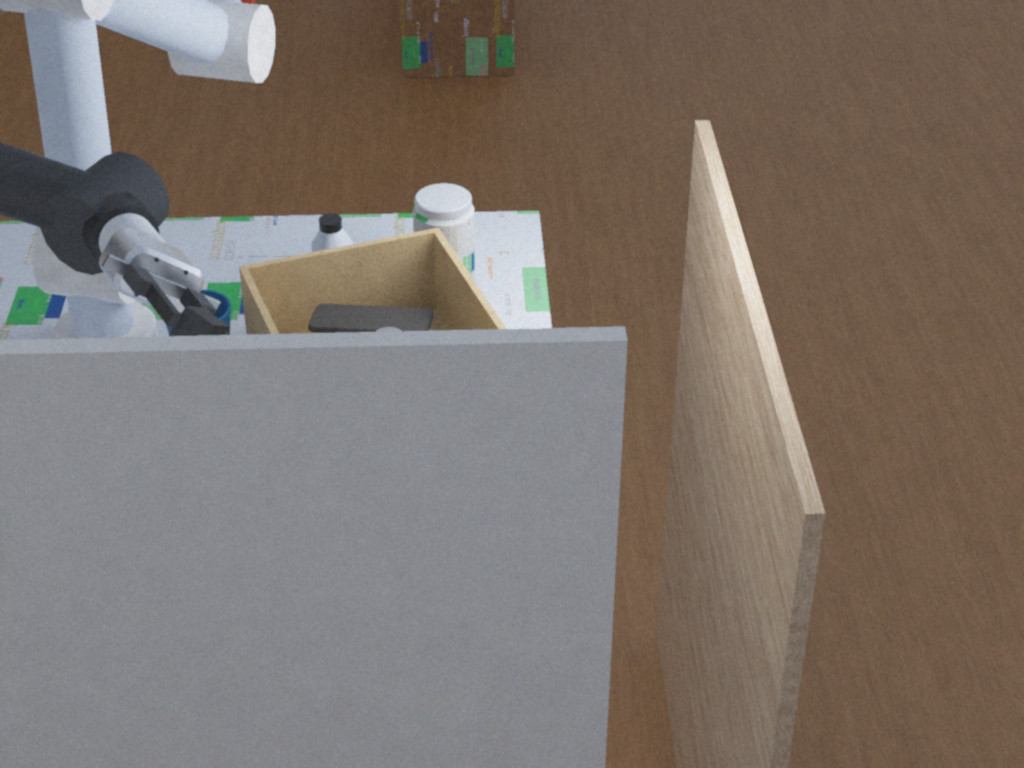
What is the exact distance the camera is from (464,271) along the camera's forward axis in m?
2.068

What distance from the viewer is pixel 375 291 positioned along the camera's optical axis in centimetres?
216.0

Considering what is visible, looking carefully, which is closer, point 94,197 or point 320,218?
point 94,197

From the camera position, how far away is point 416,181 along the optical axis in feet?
14.008

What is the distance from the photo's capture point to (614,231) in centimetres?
407.4

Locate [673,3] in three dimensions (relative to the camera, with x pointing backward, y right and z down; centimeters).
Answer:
(-516.7, 49.5, -116.7)

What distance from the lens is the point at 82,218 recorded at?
1713mm

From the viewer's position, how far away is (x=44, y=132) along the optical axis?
194.9 centimetres

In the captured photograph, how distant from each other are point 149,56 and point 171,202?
0.859 meters

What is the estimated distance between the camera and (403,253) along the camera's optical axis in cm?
214.3

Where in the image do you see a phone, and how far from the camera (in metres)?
[368,318], 2.075 metres

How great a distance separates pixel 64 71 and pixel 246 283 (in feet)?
1.083

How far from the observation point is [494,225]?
2.390m

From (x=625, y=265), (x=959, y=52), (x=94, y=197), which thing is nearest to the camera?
(x=94, y=197)

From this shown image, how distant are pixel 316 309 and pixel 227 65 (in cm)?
33.1

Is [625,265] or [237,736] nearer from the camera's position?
[237,736]

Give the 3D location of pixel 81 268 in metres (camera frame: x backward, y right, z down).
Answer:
(-1.754, -0.448, -0.120)

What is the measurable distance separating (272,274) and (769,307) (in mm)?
1930
